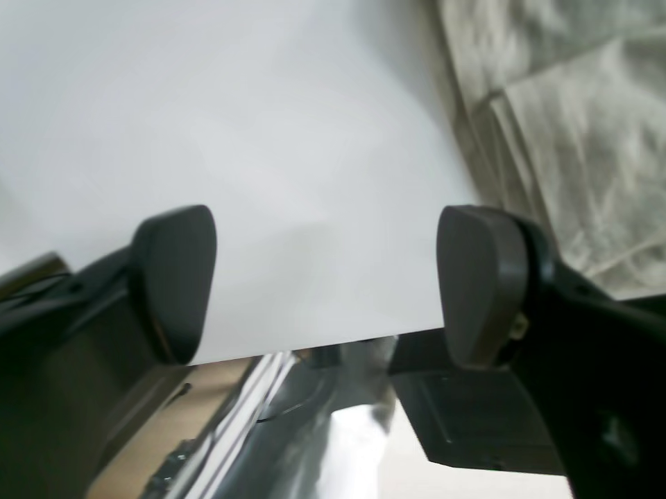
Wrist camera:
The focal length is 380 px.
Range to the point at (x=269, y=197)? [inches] 7.9in
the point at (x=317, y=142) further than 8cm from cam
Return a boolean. True
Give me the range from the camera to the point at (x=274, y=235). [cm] 21.1cm
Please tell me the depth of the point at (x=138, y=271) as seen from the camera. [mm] 76mm
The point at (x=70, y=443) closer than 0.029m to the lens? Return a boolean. False
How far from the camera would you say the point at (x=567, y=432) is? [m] 0.069m
